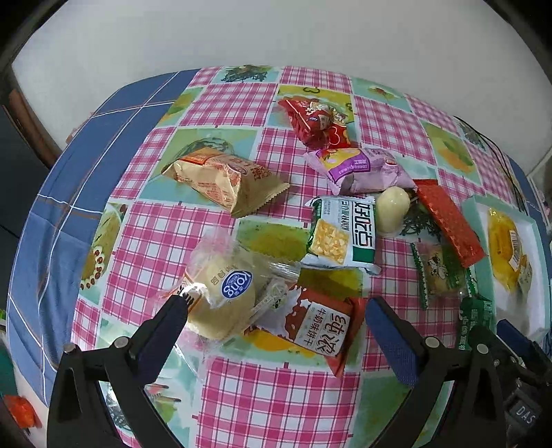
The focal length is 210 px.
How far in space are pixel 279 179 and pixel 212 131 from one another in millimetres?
125

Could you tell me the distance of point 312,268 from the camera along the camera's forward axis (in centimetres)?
17.1

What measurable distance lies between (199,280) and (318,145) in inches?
6.97

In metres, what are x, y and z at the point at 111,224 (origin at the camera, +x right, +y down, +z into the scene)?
(-0.182, -0.014, 0.186)

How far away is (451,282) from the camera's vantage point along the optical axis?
0.144 m

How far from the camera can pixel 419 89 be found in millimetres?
282

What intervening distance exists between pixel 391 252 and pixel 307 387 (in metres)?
0.140

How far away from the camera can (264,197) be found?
0.576ft

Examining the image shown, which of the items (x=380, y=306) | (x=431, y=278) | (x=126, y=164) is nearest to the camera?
(x=380, y=306)

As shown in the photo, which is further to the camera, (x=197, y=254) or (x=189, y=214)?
(x=189, y=214)

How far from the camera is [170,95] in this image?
0.286 m

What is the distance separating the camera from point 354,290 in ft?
0.539

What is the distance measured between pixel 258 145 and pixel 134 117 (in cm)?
25.7

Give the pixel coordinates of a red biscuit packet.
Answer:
(317, 327)

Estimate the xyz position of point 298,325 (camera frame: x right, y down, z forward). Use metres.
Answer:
(0.015, 0.058, 0.131)

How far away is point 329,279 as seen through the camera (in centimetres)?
16.8

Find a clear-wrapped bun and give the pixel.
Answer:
(224, 297)

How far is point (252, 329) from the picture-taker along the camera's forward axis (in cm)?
15.2

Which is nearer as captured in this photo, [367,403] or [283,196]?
[367,403]
